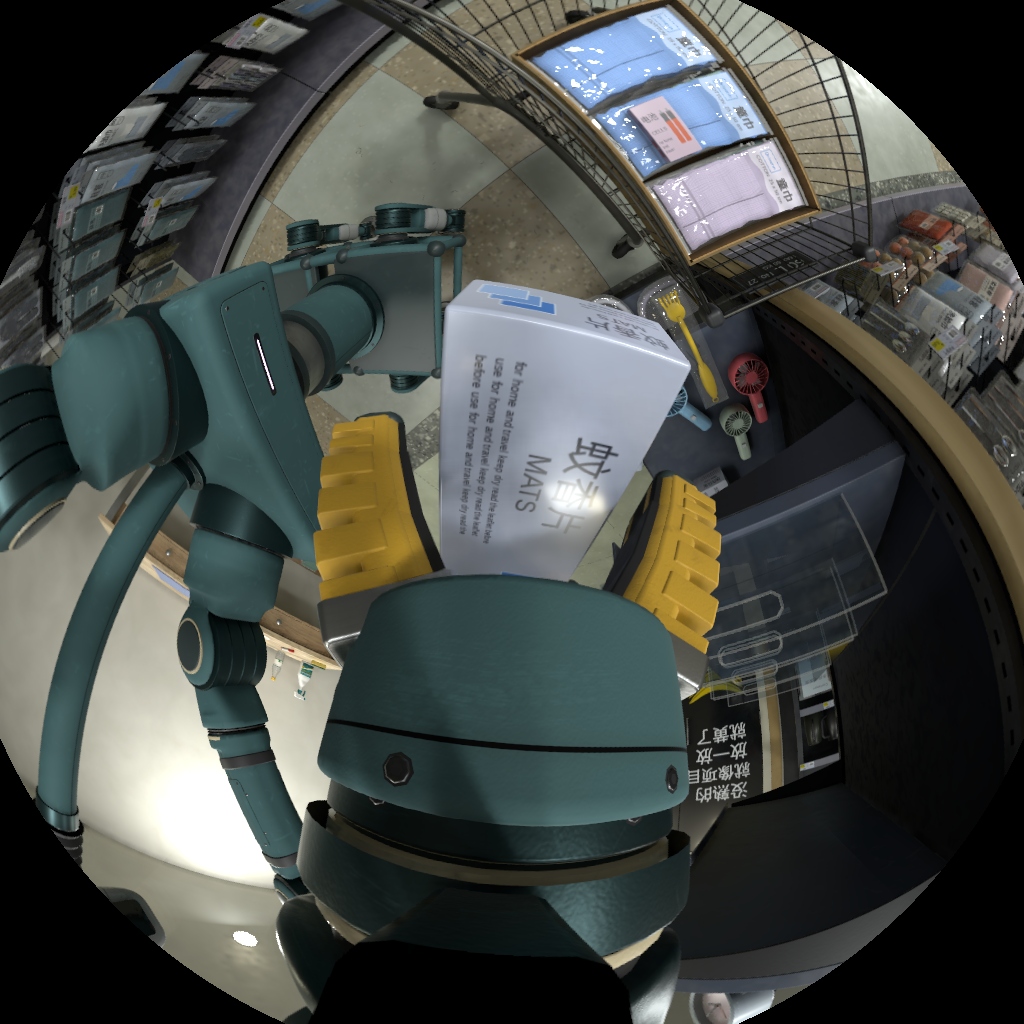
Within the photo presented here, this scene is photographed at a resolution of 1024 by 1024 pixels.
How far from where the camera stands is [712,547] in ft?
0.281

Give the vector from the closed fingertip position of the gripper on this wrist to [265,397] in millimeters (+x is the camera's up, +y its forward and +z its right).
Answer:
(98, 129, -238)

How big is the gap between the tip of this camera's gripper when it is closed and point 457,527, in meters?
0.033

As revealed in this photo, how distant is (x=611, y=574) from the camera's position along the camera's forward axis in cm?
10.4

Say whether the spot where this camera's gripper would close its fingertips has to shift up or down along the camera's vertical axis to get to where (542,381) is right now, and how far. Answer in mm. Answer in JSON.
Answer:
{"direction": "up", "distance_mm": 22}

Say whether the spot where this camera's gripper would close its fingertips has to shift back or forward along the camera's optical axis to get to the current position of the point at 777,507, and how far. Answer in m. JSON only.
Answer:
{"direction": "forward", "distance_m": 0.150}

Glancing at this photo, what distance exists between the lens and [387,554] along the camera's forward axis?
66 mm

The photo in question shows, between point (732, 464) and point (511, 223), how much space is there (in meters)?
0.922

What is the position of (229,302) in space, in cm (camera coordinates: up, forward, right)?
(16.7, 16.3, -22.5)

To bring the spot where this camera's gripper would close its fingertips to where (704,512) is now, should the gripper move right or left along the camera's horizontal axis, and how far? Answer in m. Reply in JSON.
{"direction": "right", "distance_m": 0.058}

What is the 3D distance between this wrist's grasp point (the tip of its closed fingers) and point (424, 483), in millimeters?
1621

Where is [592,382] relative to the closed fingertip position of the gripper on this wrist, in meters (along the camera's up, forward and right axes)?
(0.022, -0.041, 0.014)

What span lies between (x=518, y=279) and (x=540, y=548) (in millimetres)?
1056

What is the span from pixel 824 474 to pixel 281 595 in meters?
2.759

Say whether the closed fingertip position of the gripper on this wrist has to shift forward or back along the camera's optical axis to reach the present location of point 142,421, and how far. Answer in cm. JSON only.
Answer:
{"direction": "forward", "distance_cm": 2.5}

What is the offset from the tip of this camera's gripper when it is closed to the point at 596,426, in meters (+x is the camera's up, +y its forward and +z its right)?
(0.013, -0.031, 0.018)

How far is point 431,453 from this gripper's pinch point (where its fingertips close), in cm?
146.1

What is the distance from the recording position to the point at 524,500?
113 millimetres

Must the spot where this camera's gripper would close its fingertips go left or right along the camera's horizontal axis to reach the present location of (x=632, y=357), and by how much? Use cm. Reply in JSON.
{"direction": "right", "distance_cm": 2.3}

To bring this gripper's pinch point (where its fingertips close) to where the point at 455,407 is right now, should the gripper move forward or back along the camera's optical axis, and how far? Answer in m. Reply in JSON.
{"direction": "back", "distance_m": 0.031}
